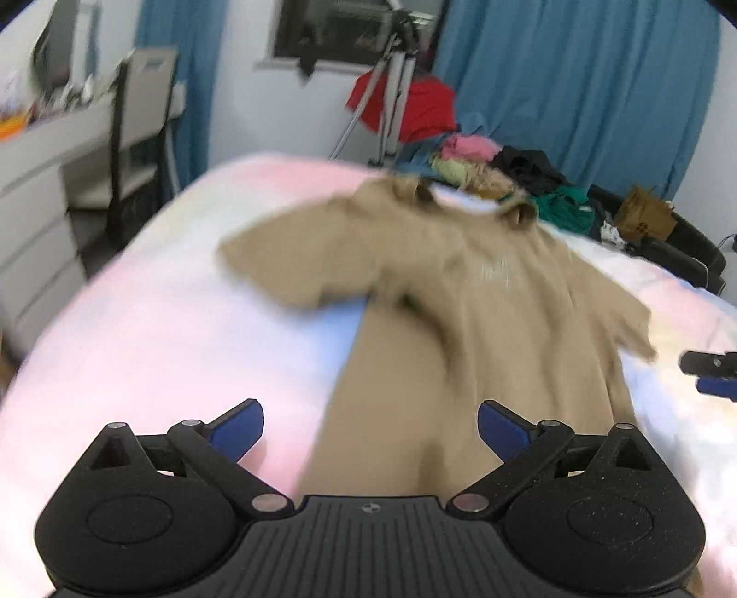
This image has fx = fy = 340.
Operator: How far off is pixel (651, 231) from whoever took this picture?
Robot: The z-distance from the camera to pixel (651, 231) is 1284 millimetres.
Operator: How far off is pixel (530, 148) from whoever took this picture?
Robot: The z-distance from the camera to pixel (530, 148) is 1421 millimetres.
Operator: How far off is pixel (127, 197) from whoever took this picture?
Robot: The z-distance from the camera to pixel (127, 197) is 974 millimetres.
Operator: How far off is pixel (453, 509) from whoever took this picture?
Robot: The z-distance from the camera to pixel (453, 509) is 60 millimetres.
